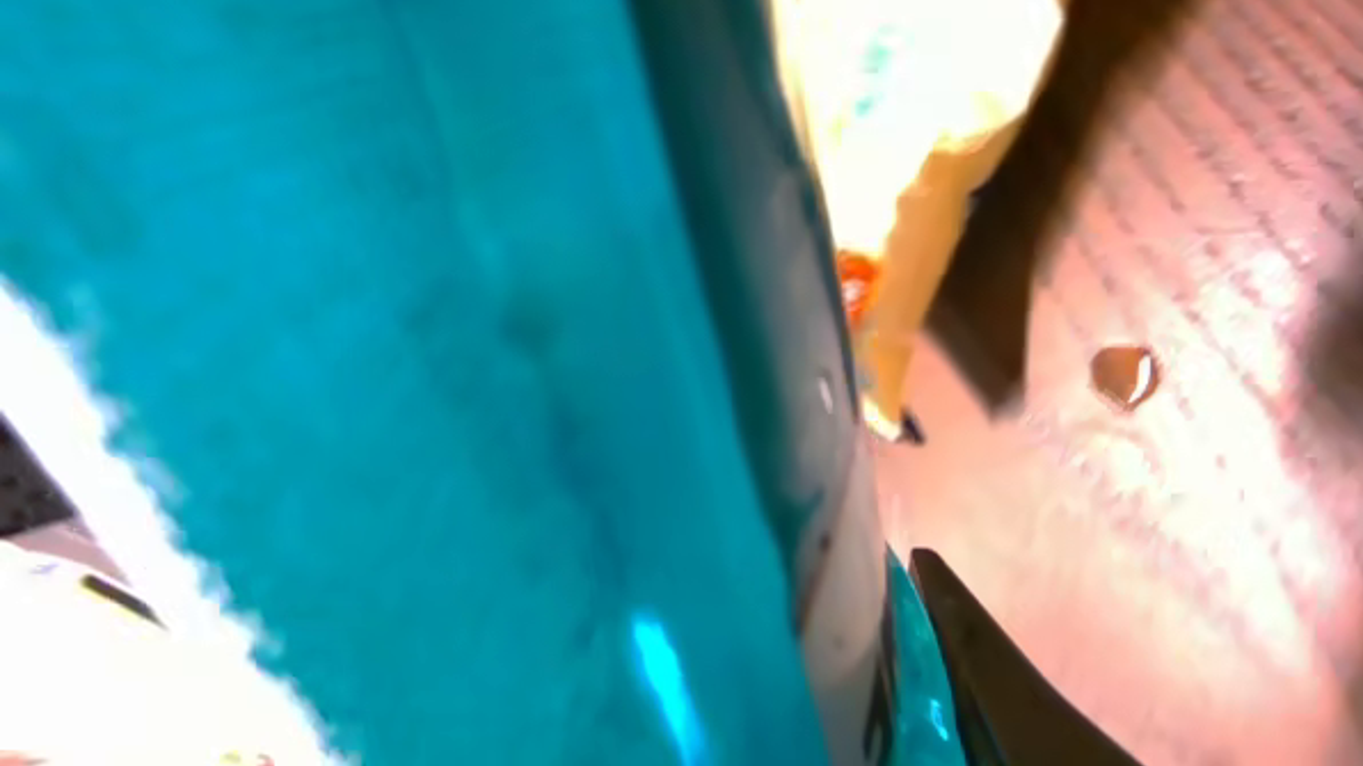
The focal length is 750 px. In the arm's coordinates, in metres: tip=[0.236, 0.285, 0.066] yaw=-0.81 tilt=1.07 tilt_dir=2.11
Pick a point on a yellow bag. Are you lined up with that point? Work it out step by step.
Yellow bag: at (918, 26)
Spot straight below the gripper: (1109, 501)
Error right in the image ≈ -0.022 m
Error up in the image ≈ 0.079 m
Image right, in the arm's axes = (cos(yaw), sin(yaw)) = (cos(-0.81), sin(-0.81)) = (0.689, -0.724)
Image up, in the arm's axes = (-sin(yaw), cos(yaw)) = (0.724, 0.689)
Move = error right × image right + error up × image up = -0.022 × (0.689, -0.724) + 0.079 × (0.724, 0.689) = (0.042, 0.070) m
Goal = tip + move = (0.236, 0.285) + (0.042, 0.070) = (0.278, 0.355) m
Length of the move = √(0.042² + 0.070²) = 0.082 m
Lined up (within 0.02 m)? 0.082 ≥ 0.02, so no
